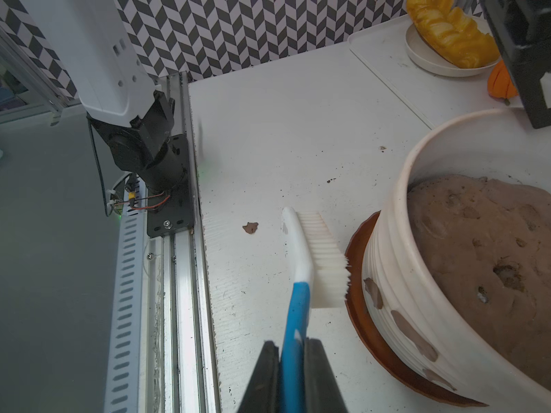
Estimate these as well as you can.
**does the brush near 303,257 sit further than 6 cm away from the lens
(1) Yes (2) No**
1

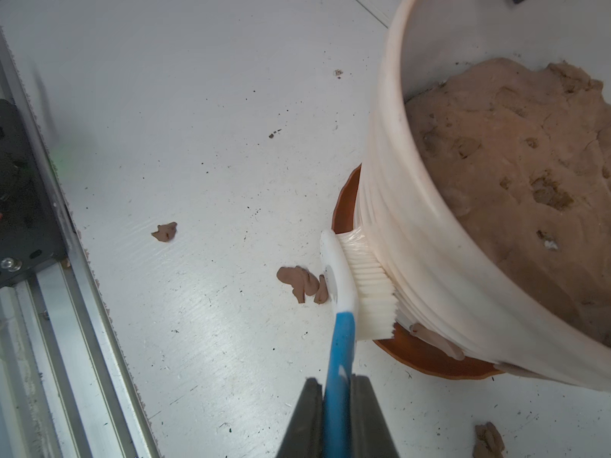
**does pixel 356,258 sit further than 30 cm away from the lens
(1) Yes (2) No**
2

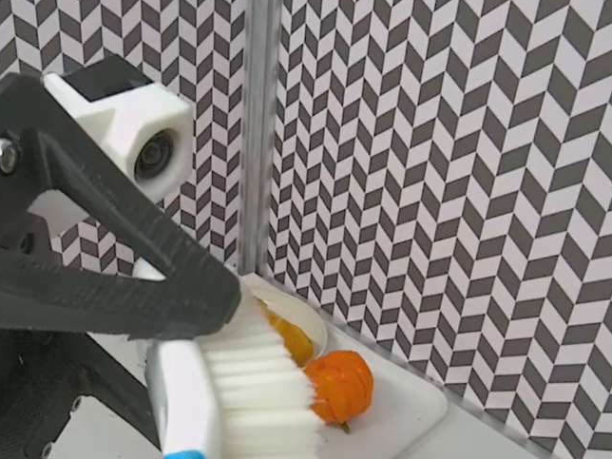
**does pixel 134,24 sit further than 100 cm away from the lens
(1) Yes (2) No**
2

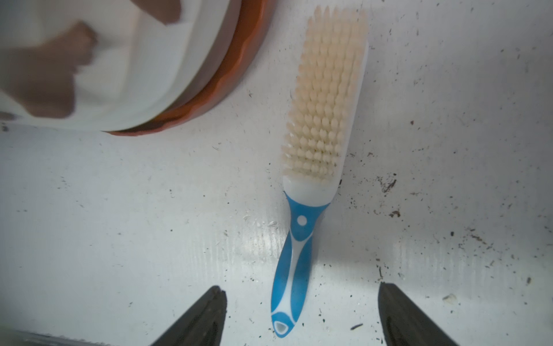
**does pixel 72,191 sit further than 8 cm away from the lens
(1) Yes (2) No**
1

